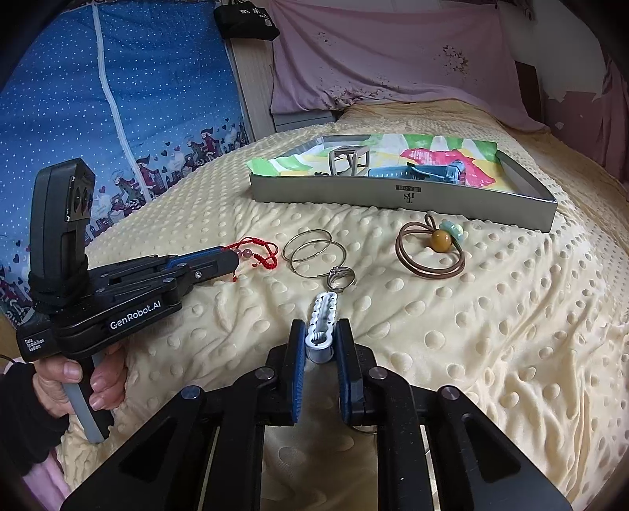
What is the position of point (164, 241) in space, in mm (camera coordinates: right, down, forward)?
(-183, -29, 251)

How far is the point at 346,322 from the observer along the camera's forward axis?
110mm

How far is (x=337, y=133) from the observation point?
0.57 m

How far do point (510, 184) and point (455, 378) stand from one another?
0.31m

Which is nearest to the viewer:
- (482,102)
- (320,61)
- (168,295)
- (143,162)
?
(168,295)

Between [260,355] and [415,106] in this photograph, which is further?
[415,106]

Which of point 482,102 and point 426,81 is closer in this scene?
point 482,102

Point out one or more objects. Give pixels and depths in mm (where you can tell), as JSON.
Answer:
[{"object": "grey square bangle", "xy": [348, 157]}, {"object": "blue clip", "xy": [432, 172]}, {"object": "amber bead", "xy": [440, 239], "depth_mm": 164}, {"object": "red bracelet", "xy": [261, 257]}, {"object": "grey metal tray", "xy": [393, 195], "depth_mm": 210}, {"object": "white hair clip", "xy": [326, 310], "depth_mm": 132}]

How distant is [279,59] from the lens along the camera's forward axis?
1228 millimetres

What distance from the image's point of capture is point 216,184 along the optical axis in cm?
38.4

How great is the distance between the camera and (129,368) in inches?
5.12

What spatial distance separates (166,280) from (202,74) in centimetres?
125.9

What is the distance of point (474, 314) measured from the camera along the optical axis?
0.12 m

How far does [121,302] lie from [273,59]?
1.90 meters

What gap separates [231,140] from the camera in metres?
1.08

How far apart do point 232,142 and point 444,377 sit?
4.279 feet

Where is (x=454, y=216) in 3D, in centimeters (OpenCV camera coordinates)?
(12.9, -4.6, 19.6)

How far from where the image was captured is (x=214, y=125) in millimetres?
962
